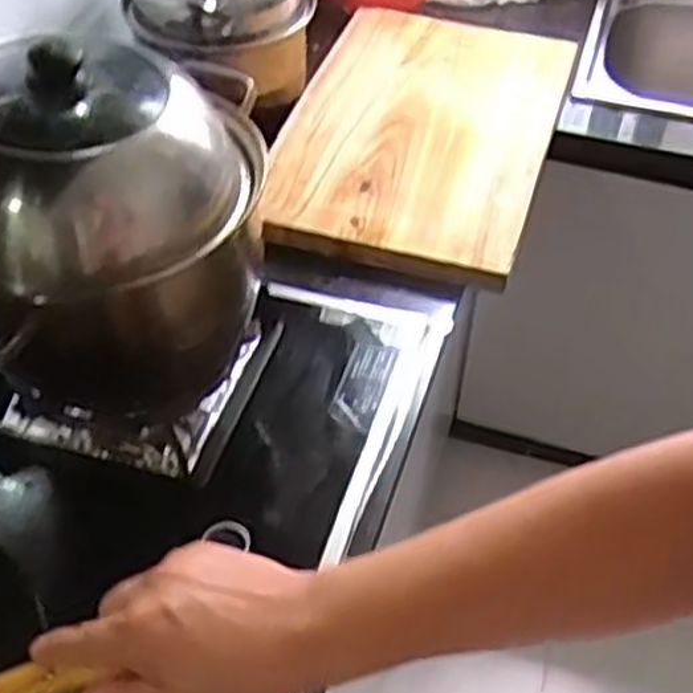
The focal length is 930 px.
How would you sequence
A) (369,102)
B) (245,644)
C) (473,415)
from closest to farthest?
(245,644) < (369,102) < (473,415)

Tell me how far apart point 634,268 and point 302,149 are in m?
0.60

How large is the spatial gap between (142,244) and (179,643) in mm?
338

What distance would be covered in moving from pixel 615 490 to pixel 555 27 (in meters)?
1.27

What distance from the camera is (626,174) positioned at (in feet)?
4.22

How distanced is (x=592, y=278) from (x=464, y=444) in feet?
1.67

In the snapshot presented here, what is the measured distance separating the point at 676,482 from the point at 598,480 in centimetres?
3.7

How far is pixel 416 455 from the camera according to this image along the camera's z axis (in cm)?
190.2

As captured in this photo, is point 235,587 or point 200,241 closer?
point 235,587

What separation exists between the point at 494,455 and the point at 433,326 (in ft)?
3.10

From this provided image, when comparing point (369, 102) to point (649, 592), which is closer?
point (649, 592)

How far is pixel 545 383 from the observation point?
68.94 inches

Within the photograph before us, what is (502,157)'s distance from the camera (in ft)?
3.83

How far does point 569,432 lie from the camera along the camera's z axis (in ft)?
5.97

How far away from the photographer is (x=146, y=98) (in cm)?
73.2

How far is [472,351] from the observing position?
5.644ft

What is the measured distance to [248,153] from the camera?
76.4 cm

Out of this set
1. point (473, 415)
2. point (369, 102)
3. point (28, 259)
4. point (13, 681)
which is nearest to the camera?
point (13, 681)

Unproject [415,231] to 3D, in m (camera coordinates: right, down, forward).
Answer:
(0.079, -0.130, 1.070)

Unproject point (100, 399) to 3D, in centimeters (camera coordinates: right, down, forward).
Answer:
(-20.0, 4.4, 76.1)

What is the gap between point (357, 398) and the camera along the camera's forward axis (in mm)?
909

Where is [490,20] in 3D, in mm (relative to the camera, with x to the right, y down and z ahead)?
(227, -507, 1483)

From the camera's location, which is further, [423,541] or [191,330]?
[191,330]
